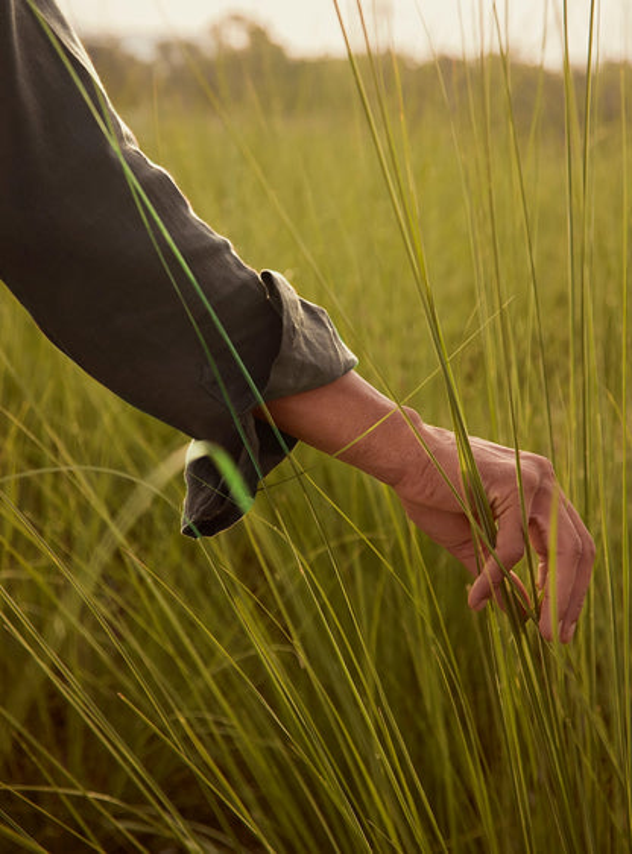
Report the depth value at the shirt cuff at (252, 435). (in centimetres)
81.2 centimetres
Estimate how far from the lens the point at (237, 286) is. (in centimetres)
78.6 centimetres
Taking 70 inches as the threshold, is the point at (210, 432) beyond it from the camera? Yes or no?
No
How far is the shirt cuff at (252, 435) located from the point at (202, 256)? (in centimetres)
12.2 centimetres
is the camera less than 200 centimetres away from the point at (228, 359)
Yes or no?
Yes
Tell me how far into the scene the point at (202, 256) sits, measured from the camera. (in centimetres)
77.0 centimetres
